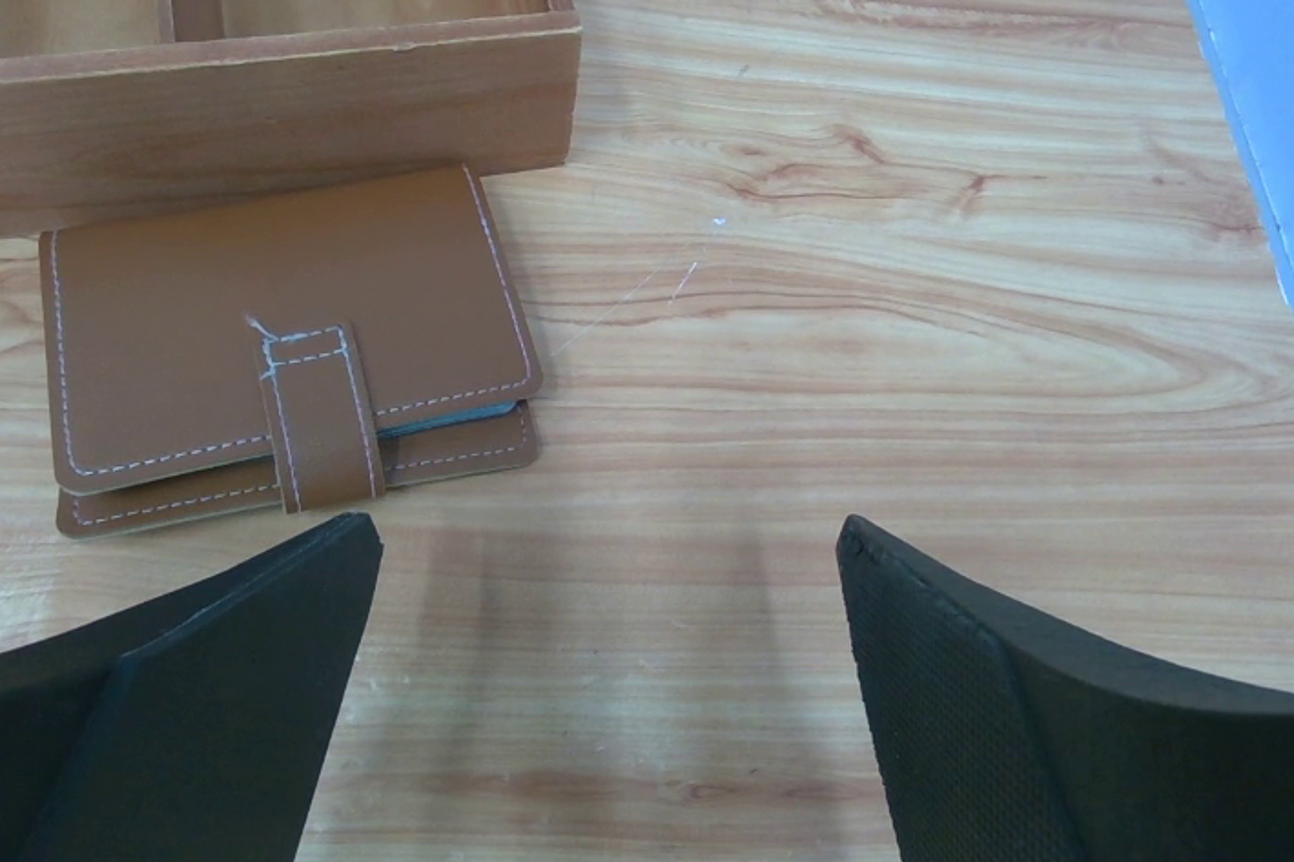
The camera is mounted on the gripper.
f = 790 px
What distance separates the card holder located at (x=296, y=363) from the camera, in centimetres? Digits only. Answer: 17.4
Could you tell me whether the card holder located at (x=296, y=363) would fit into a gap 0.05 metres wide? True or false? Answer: False.
